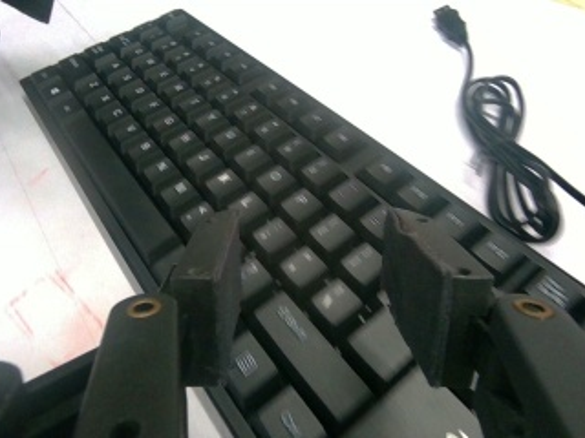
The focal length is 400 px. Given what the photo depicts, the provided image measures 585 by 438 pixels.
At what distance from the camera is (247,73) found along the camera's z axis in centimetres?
23.2

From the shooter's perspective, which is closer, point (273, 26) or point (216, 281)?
point (216, 281)

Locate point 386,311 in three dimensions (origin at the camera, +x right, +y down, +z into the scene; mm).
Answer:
(33, 32, 141)

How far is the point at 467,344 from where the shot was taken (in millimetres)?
76

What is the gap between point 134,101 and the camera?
0.225 meters

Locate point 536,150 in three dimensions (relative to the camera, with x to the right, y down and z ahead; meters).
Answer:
(0.132, -0.037, 0.219)

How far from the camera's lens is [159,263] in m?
0.160

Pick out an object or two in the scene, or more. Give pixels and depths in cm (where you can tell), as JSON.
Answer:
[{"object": "cable", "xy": [512, 183]}, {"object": "keys", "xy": [278, 234], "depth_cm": 16.3}]

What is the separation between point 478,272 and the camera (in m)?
0.074

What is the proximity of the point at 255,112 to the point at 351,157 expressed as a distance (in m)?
0.059

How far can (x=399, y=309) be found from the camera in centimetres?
9.4

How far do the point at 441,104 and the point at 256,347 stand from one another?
18.7cm

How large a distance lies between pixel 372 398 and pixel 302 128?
13.0cm

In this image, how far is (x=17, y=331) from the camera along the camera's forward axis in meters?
0.164

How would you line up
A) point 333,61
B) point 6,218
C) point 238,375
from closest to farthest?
point 238,375, point 6,218, point 333,61

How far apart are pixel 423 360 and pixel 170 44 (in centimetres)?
25.3

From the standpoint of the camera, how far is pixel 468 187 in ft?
0.668

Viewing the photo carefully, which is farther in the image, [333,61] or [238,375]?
[333,61]
